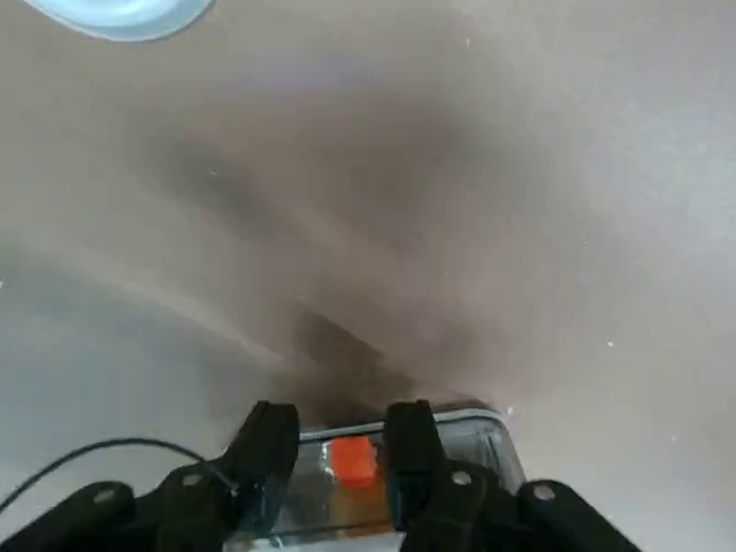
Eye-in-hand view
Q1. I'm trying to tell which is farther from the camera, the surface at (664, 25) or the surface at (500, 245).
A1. The surface at (500, 245).

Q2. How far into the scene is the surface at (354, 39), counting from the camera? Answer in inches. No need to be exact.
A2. 5 inches.

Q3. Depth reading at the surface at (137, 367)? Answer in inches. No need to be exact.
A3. 7 inches.

